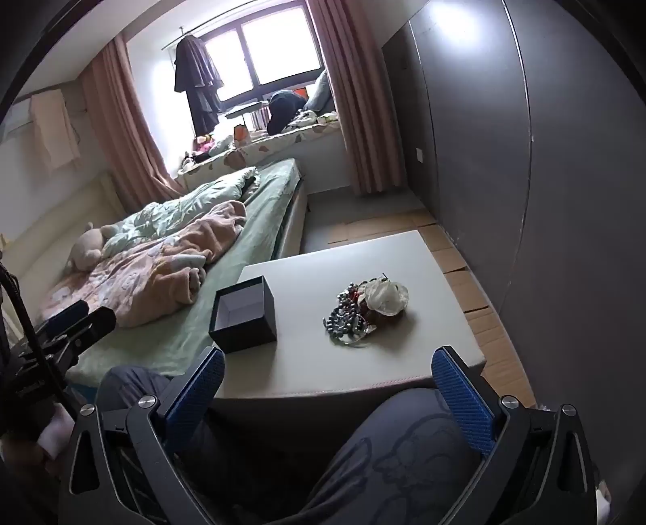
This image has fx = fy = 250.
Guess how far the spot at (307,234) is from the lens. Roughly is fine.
I'd say 1.64 metres.
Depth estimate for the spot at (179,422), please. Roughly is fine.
About 0.07 metres from the camera.
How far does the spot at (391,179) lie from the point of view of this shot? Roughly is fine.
Depth: 1.77 metres.
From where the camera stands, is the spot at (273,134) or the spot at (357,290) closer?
Closer: the spot at (357,290)
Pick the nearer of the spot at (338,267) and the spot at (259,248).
The nearer one is the spot at (338,267).
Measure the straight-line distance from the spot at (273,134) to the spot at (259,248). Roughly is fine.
My estimate is 1.53 metres.
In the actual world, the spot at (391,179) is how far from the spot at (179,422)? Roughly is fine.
Roughly 1.97 metres.
